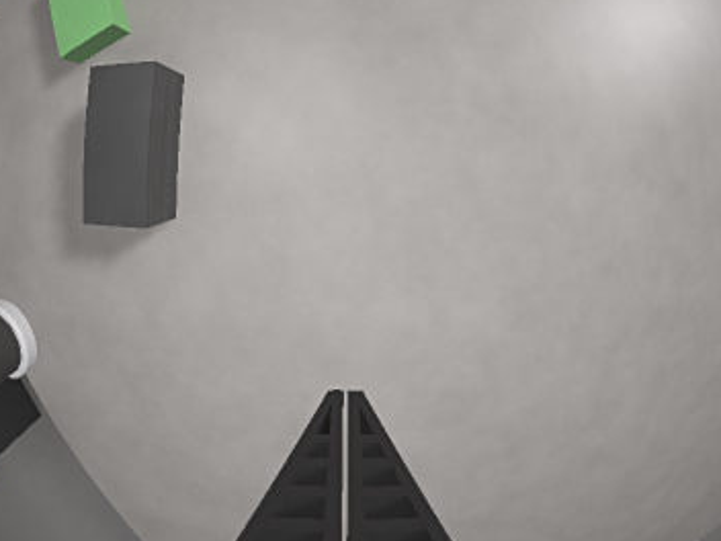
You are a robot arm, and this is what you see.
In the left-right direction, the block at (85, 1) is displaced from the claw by 23 cm to the left.
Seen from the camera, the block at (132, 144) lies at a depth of 27 cm.
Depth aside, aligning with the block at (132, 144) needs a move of 16 cm to the left and 8 cm up.
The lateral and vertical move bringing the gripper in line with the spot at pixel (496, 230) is 13 cm to the right and 1 cm up.
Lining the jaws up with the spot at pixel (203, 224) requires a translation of 12 cm to the left and 1 cm up.
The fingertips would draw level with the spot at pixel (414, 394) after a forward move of 24 cm.
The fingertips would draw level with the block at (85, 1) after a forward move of 21 cm.
